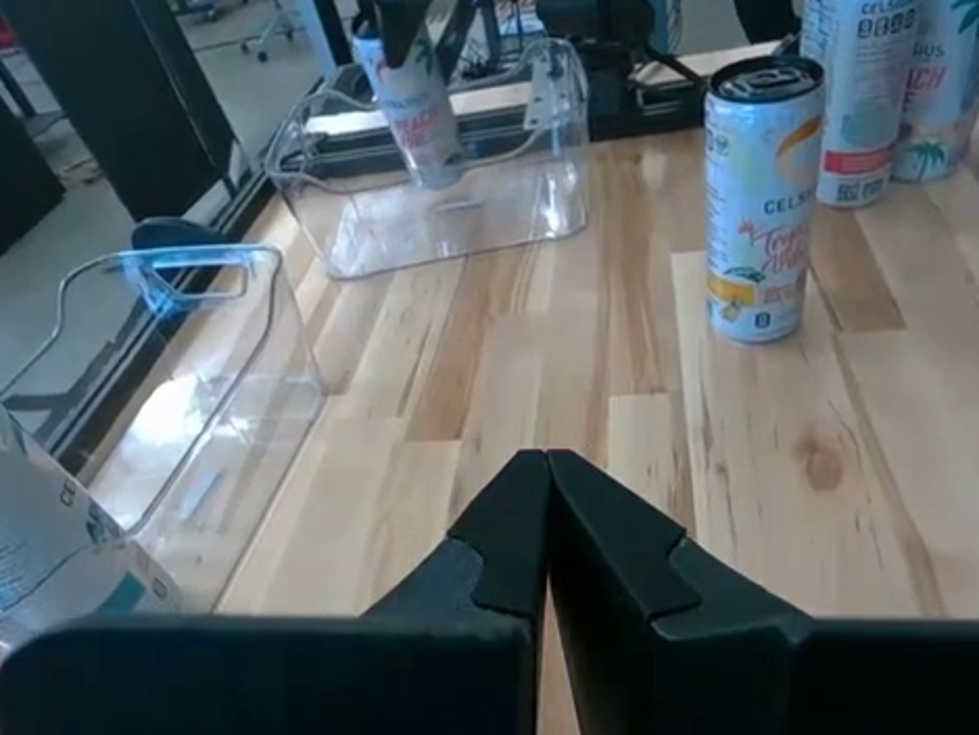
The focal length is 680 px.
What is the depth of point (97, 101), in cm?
245.7
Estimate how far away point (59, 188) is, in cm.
347.3
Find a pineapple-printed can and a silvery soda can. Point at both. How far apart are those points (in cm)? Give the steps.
Pineapple-printed can: at (961, 15), depth ≈ 42.8 cm
Silvery soda can: at (410, 86), depth ≈ 51.9 cm
Gap across the image ≈ 36.3 cm
Depth gap = 51.9 - 42.8 = 9.1 cm
Total distance = √(gap across the image² + depth gap²) = √(36.3² + 9.1²) = 37.4 cm
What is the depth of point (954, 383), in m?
0.365
